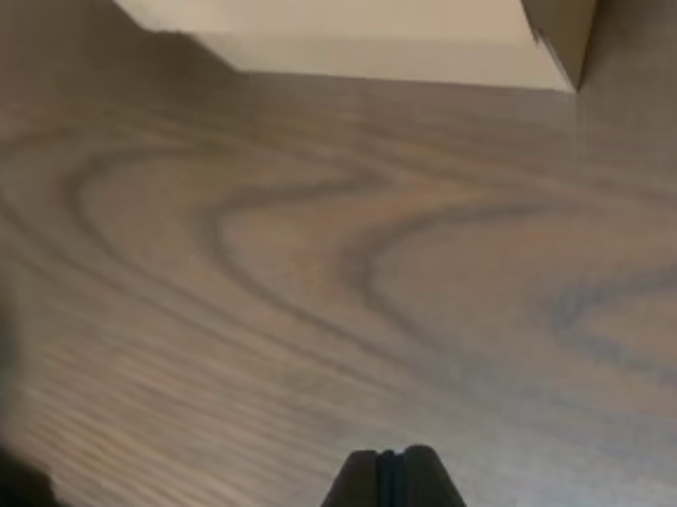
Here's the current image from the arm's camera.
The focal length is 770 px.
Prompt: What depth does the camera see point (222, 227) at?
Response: Roughly 40.6 cm.

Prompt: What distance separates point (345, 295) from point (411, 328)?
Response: That's roughly 3.8 cm.

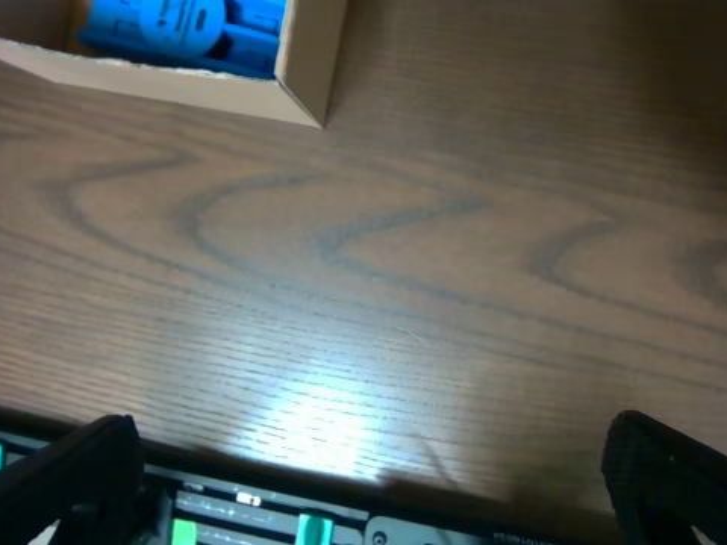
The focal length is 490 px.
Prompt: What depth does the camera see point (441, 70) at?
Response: Roughly 31.0 cm.

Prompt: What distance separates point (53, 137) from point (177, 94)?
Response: That's roughly 11.5 cm.

